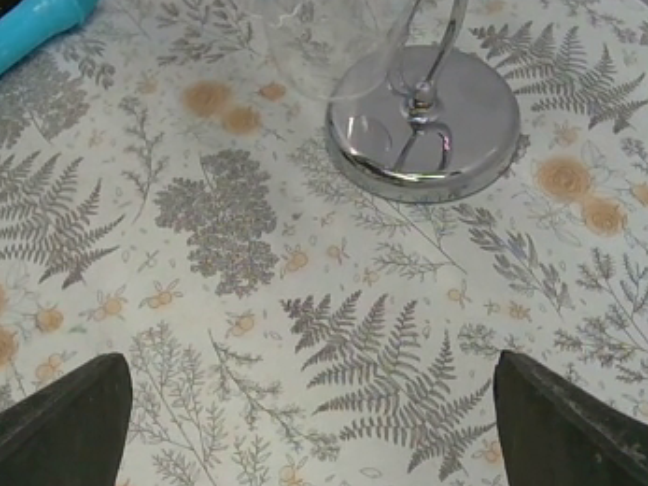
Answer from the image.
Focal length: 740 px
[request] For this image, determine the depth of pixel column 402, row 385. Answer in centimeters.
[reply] 45.4 cm
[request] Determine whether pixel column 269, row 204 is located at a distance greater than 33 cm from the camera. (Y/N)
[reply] Y
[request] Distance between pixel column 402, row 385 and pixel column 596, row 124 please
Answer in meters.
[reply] 0.263 m
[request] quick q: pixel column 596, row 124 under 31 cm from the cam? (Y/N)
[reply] N
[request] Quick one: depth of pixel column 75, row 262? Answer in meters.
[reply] 0.521 m
